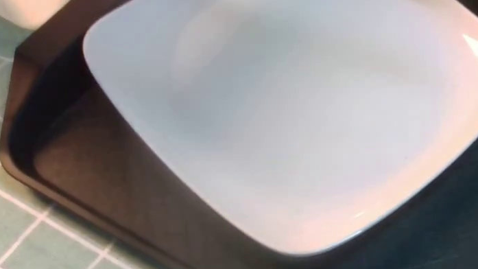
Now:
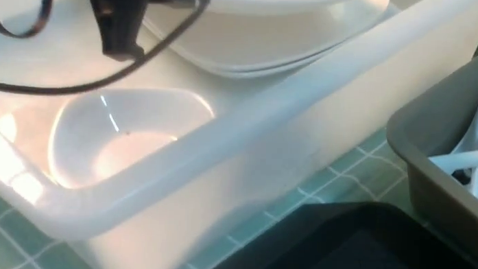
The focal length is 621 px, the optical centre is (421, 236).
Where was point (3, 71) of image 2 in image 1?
out of view
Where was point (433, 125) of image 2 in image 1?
out of view
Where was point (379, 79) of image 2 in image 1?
out of view
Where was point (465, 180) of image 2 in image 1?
out of view
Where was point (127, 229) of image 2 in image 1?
out of view
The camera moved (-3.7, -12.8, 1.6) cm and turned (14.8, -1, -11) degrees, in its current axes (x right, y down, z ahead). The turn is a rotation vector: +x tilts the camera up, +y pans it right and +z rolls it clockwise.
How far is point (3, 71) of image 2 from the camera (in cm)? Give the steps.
Same point in image 1: out of view, so can't triangulate
Depth ≈ 56.2 cm
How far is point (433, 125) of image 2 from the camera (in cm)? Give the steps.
Same point in image 1: out of view, so can't triangulate
Depth ≈ 53.2 cm
